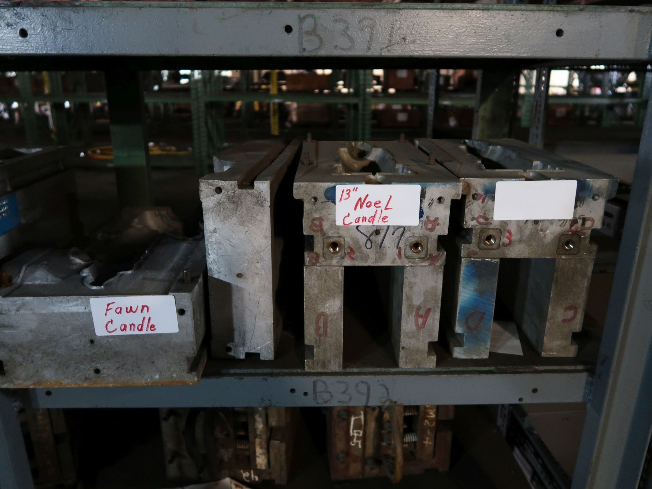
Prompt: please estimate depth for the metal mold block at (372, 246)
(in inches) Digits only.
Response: 31.2

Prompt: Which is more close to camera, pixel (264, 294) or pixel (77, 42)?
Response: pixel (77, 42)

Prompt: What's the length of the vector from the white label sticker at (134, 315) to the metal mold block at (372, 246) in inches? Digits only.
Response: 11.6

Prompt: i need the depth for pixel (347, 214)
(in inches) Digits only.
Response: 30.6

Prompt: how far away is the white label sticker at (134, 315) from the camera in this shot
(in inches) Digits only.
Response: 30.5

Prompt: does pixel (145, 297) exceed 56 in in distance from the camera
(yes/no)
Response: No.

